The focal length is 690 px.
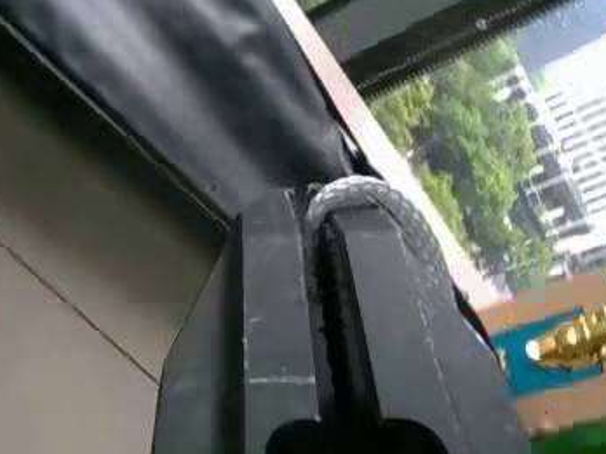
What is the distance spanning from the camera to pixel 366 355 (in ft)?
0.212

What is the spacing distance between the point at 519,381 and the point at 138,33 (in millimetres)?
406

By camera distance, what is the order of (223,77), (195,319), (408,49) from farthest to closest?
1. (408,49)
2. (223,77)
3. (195,319)

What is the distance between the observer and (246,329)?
0.066 meters

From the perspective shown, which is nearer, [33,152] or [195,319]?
[195,319]

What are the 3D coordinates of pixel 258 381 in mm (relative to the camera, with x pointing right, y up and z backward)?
(-4, -13, -62)

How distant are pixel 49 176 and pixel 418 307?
16.2cm

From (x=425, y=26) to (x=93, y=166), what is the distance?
0.797 meters

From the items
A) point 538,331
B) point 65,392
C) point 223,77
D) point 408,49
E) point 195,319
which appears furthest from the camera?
point 408,49

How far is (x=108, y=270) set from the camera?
0.215 metres

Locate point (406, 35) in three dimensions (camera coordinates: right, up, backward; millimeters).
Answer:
(142, 265, -948)

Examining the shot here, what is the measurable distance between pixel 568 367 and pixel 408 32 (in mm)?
577

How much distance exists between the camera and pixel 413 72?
38.58 inches

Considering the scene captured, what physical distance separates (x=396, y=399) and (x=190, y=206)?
0.563ft

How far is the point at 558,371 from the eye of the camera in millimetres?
505

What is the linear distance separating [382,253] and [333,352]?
0.012 meters

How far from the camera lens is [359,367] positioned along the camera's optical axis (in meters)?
0.065

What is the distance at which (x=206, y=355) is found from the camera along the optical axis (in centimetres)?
6.6

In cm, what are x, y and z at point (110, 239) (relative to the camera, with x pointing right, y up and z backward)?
(-6.2, -0.4, -22.0)

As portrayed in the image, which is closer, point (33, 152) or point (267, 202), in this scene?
point (267, 202)

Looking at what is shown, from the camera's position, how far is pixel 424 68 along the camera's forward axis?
976 millimetres

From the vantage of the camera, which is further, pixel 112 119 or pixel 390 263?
pixel 112 119

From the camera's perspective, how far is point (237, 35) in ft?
0.894
